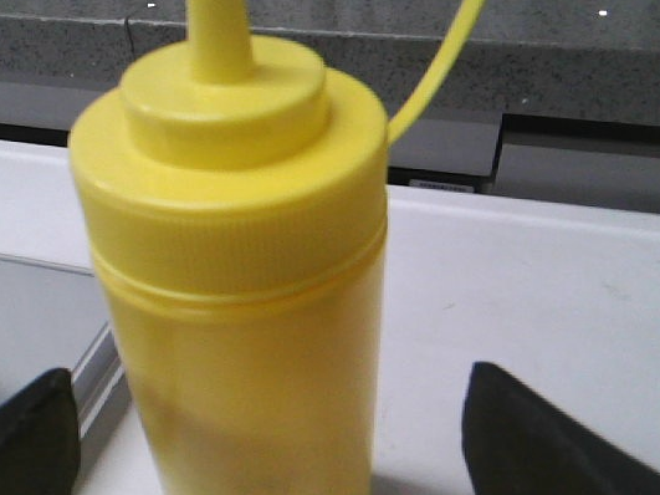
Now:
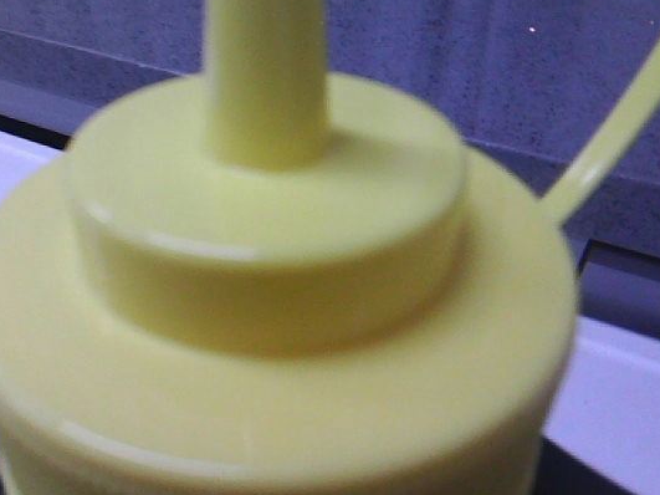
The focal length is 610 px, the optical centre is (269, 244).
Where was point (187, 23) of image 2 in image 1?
out of view
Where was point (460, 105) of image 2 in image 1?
[365, 12]
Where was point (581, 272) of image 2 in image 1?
[499, 156]
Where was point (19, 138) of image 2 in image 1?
out of view
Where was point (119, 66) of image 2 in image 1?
[21, 24]
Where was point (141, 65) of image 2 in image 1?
[43, 19]
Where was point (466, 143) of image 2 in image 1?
[377, 39]
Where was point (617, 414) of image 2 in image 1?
[554, 266]
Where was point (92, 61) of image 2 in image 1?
out of view
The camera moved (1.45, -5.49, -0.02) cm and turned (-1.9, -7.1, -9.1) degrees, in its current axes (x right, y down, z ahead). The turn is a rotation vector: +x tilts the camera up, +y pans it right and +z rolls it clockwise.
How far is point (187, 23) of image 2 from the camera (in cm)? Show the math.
Match in image 1: out of view, so can't triangulate
Depth: about 44.3 cm
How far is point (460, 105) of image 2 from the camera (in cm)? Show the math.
Match in image 1: (365, 12)
Lens distortion: small
Corrected for the turn = (365, 12) rotated by (1.9, 7.1, 9.1) degrees = (485, 6)
Disparity in y = 6 - 105 = -99 px
Pixels from centre = 6 - 244 = -238 px
Depth = (focal length * move down - pixels from centre * move ahead) / disparity = (610 * (-5.49) - (-238) * (-0.02)) / (-99) = (-3348.9 - 4.76) / (-99) = -3353.66 / (-99) = 33.9 cm
